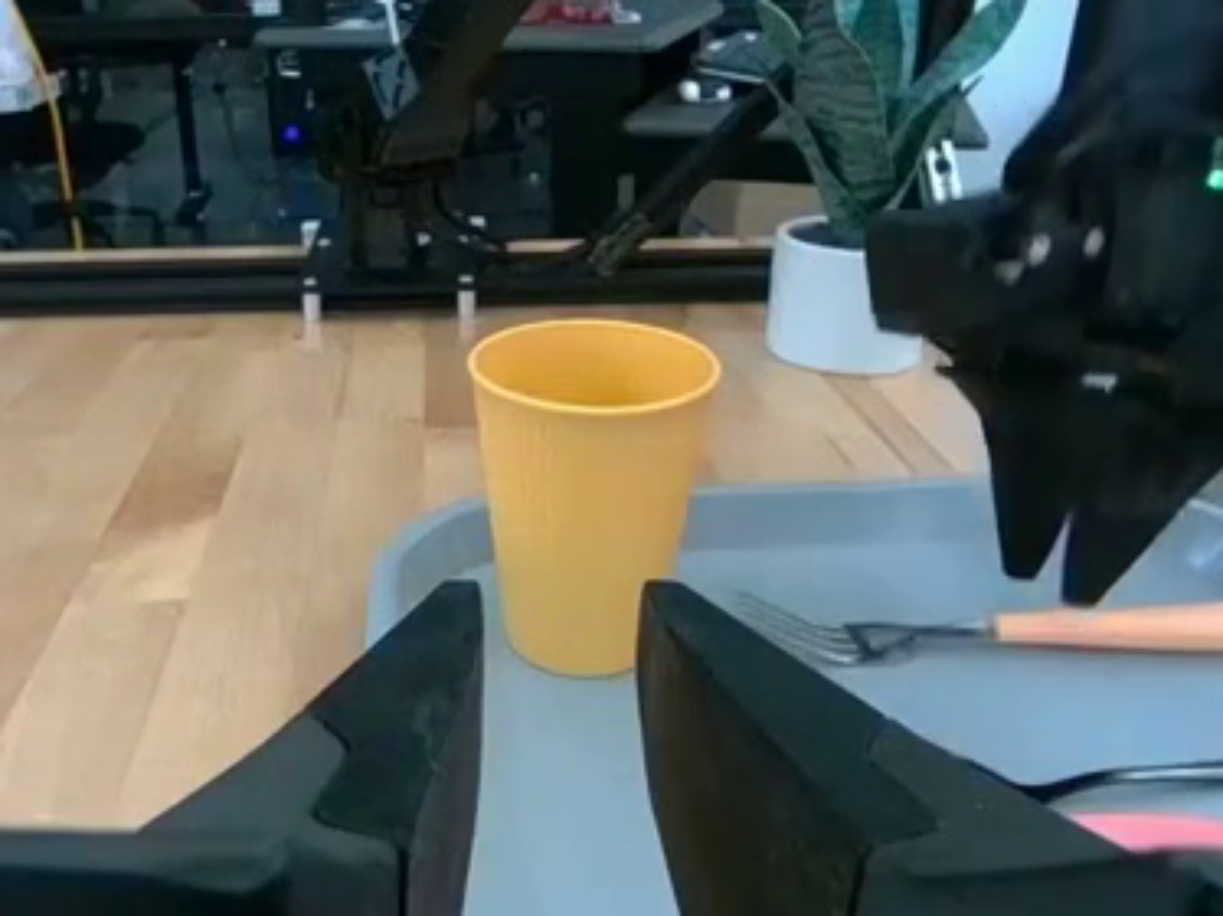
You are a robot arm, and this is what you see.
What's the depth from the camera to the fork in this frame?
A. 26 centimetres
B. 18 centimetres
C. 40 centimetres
C. 40 centimetres
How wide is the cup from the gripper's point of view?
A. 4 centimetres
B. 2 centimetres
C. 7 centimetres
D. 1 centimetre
C. 7 centimetres
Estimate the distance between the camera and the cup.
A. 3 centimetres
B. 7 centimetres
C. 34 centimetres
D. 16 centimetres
C. 34 centimetres
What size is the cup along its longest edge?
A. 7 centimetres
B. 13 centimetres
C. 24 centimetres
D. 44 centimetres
B. 13 centimetres
